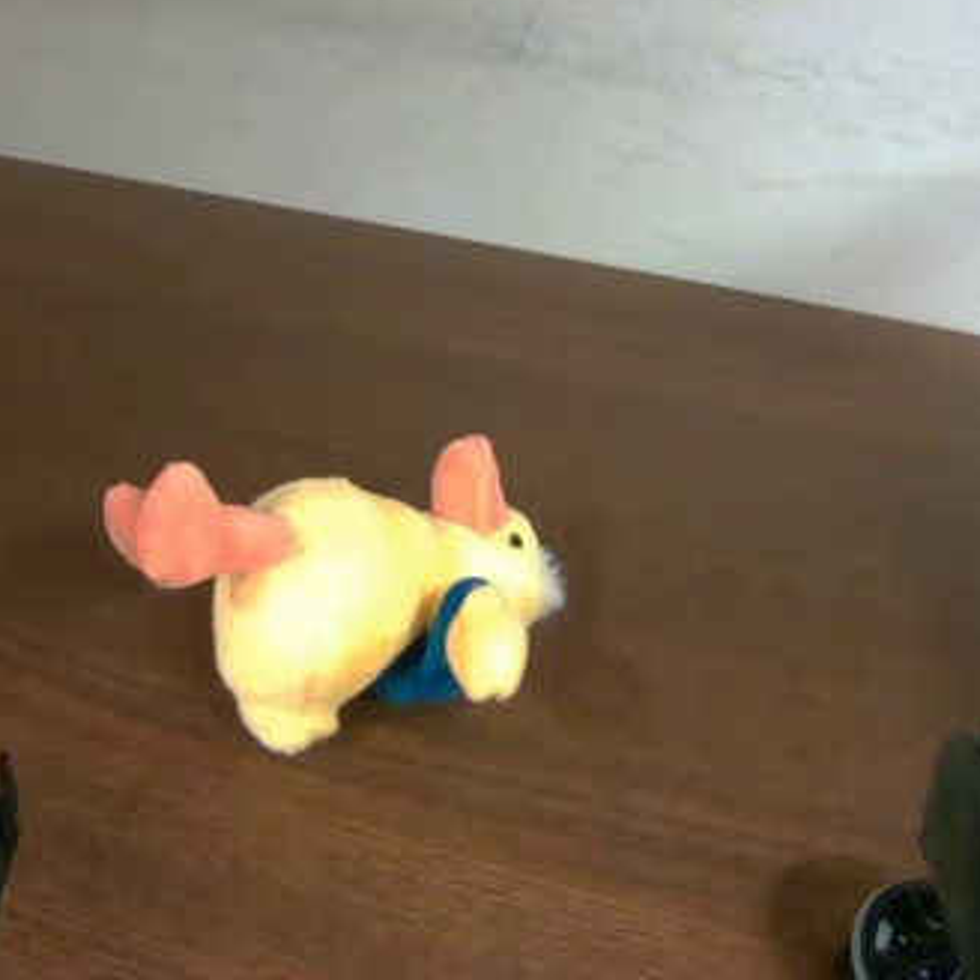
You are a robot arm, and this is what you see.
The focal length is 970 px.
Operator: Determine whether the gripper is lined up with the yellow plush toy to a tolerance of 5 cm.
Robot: No
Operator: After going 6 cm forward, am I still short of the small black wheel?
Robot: Yes
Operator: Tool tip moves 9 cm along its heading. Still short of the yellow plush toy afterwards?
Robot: Yes
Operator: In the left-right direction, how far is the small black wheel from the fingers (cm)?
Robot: 10.6 cm to the right
